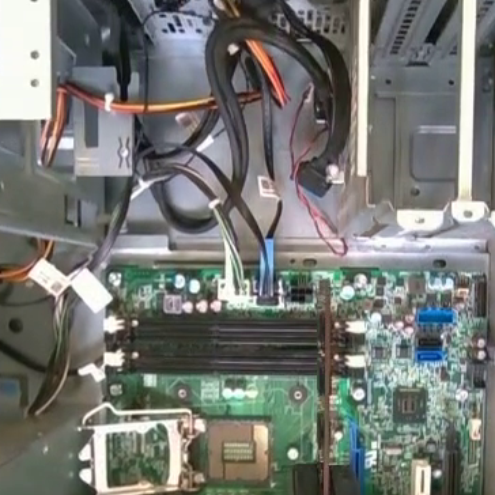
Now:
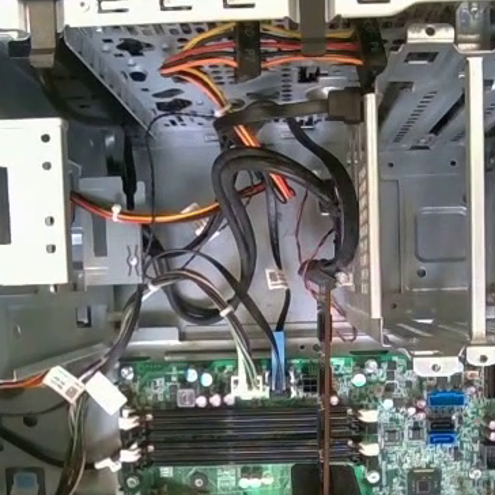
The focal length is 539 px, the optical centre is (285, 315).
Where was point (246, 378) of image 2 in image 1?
[234, 280]
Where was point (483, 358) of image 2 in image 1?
[468, 213]
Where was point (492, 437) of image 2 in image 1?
[480, 355]
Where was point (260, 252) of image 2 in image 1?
[253, 158]
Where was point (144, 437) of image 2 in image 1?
[129, 341]
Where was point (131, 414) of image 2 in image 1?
[116, 318]
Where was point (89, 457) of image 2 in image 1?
[73, 363]
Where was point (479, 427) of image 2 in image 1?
[467, 348]
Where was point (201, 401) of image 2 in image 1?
[188, 307]
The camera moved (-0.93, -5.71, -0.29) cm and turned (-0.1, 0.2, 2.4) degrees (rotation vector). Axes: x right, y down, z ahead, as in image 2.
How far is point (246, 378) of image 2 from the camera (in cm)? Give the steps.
Match in image 1: (234, 280)
Lens distortion: small
Without the rotation = (234, 280) rotated by (0.1, -0.2, -2.4) degrees = (231, 281)
Disparity in y = 281 - 378 = -97 px
Pixels from centre = 281 - 315 = -34 px
Depth = (focal length * move down - pixels from centre * move ahead) / disparity = (539 * (-5.71) - (-34) * (-0.29)) / (-97) = (-3077.69 - 9.86) / (-97) = -3087.55 / (-97) = 31.8 cm
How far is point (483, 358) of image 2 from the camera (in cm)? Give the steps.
Match in image 1: (468, 213)
Lens distortion: small
Without the rotation = (468, 213) rotated by (0.1, -0.2, -2.4) degrees = (462, 205)
Disparity in y = 205 - 358 = -153 px
Pixels from centre = 205 - 315 = -110 px
Depth = (focal length * move down - pixels from centre * move ahead) / disparity = (539 * (-5.71) - (-110) * (-0.29)) / (-153) = (-3077.69 - 31.9) / (-153) = -3109.59 / (-153) = 20.3 cm
